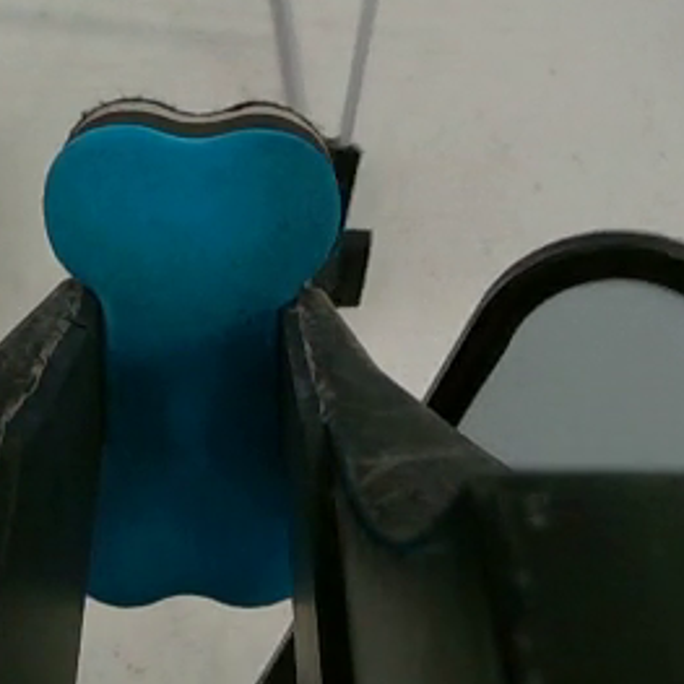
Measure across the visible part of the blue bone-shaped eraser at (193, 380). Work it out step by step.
Physical size ≈ 6.7 cm
Edge pixels: (193, 115), (193, 594)
Apparent size = 594 - 115 = 479 px
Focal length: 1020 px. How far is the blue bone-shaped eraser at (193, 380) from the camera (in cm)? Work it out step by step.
Distance = focal length × physical size / apparent size = 1020 × 6.7 / 479 = 14.3 cm
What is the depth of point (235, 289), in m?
0.133
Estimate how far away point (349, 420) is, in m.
0.093
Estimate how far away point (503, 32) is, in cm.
50.7
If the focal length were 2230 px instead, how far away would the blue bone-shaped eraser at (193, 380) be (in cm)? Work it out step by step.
Distance = focal length × physical size / apparent size = 2230 × 6.7 / 479 = 31.2 cm
